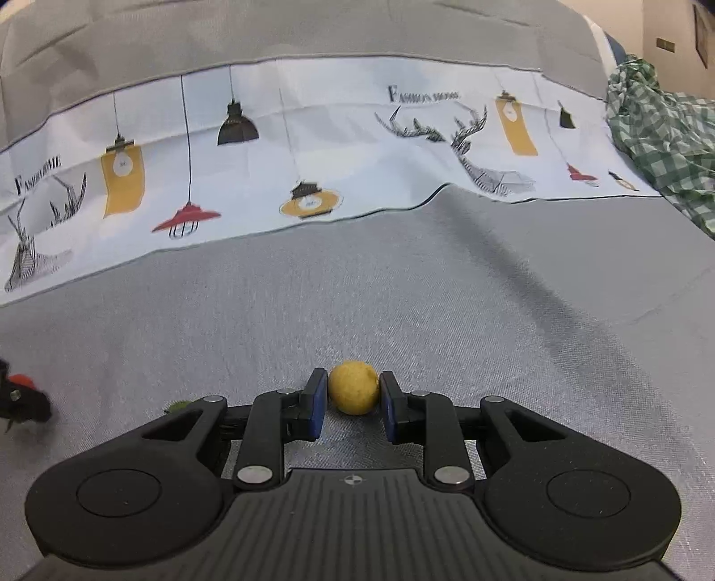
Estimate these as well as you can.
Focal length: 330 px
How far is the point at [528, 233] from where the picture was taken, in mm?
About 278 mm
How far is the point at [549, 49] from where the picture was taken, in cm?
About 48.7 cm
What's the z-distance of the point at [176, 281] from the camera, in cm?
About 24.1 cm
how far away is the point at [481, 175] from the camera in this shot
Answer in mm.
About 400 mm
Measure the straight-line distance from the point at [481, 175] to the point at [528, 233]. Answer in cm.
About 16.0 cm
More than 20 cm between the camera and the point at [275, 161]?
Yes
